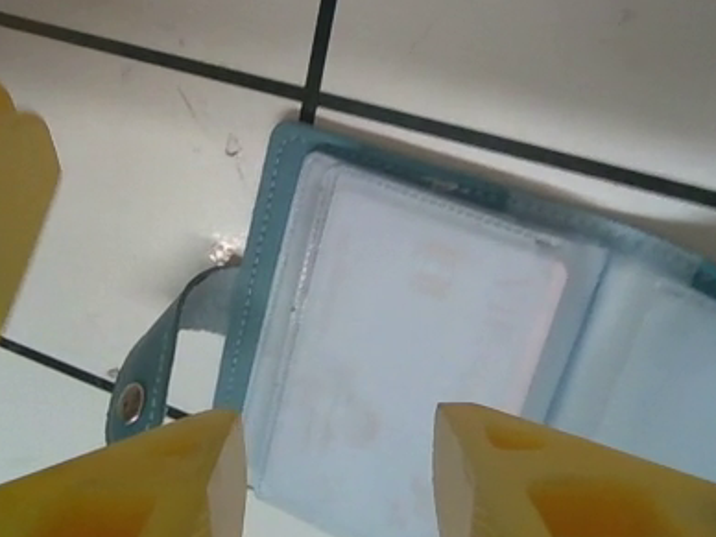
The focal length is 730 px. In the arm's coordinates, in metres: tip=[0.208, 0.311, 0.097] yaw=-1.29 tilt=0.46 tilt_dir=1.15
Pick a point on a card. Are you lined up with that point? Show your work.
Card: at (416, 318)
Going straight down, the gripper lands at: (457, 271)
Gap right in the picture ≈ -0.010 m
Gap up in the picture ≈ -0.012 m
Picture right, in the arm's axes = (cos(yaw), sin(yaw)) = (cos(-1.29), sin(-1.29)) = (0.277, -0.961)
Picture up, in the arm's axes = (-sin(yaw), cos(yaw)) = (0.961, 0.277)
Move = gap right × picture right + gap up × picture up = -0.010 × (0.277, -0.961) + (-0.012) × (0.961, 0.277) = (-0.014, 0.006) m
Target = tip + move = (0.208, 0.311) + (-0.014, 0.006) = (0.194, 0.317) m
Length of the move = √((-0.014)² + 0.006²) = 0.015 m
Lined up (within 0.02 m)? 0.015 < 0.02, so yes
